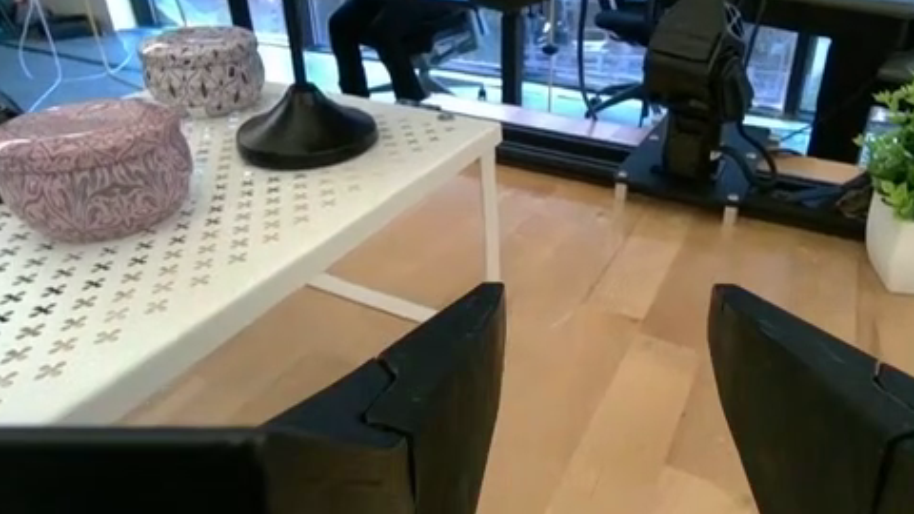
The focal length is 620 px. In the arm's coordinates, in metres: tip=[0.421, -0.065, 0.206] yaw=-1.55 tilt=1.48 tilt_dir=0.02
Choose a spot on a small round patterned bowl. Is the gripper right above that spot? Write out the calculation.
Small round patterned bowl: pixel (88, 158)
Going straight down, the gripper lands: below the image
Offset right in the image ~ -0.173 m
Offset up in the image ~ 0.111 m
Image right, in the arm's axes = (cos(yaw), sin(yaw)) = (cos(-1.55), sin(-1.55)) = (0.021, -1.000)
Image up, in the arm's axes = (-sin(yaw), cos(yaw)) = (1.000, 0.021)
Move = offset right * image right + offset up * image up = -0.173 * (0.021, -1.000) + 0.111 * (1.000, 0.021) = (0.107, 0.175) m
New position = tip + move = (0.421, -0.065) + (0.107, 0.175) = (0.528, 0.110) m
Length of the move = sqrt(0.107**2 + 0.175**2) = 0.205 m
Lined up (within 0.02 m)? 0.205 >= 0.02, so no
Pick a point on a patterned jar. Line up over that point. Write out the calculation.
Patterned jar: pixel (202, 61)
Going straight down, the gripper lands: below the image
Offset right in the image ~ -0.199 m
Offset up in the image ~ 0.242 m
Image right, in the arm's axes = (cos(yaw), sin(yaw)) = (cos(-1.55), sin(-1.55)) = (0.021, -1.000)
Image up, in the arm's axes = (-sin(yaw), cos(yaw)) = (1.000, 0.021)
Move = offset right * image right + offset up * image up = -0.199 * (0.021, -1.000) + 0.242 * (1.000, 0.021) = (0.238, 0.204) m
New position = tip + move = (0.421, -0.065) + (0.238, 0.204) = (0.659, 0.139) m
Length of the move = sqrt(0.238**2 + 0.204**2) = 0.313 m
Lined up before moving (within 0.02 m)? 0.313 >= 0.02, so no
